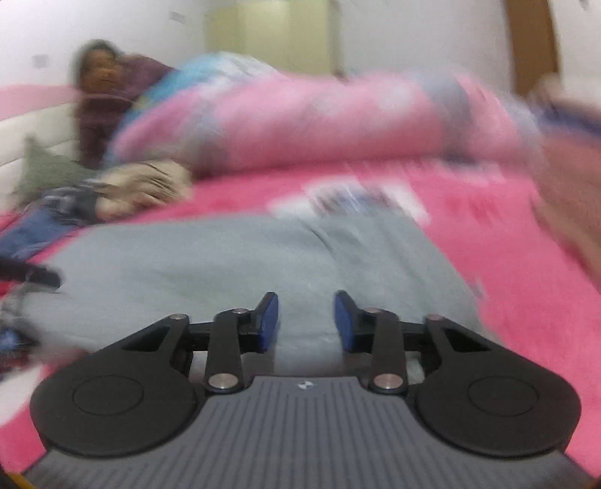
> Which is further into the scene, pixel (x=494, y=35) or pixel (x=223, y=84)?
pixel (x=494, y=35)
> Which one's nearer, pixel (x=135, y=32) or pixel (x=492, y=59)?
pixel (x=135, y=32)
> Range to pixel (x=261, y=172)?
around 65.2 cm
> Pixel (x=331, y=115) is less than 30 cm from camera, true? Write 1 for yes and 0 for no.
0
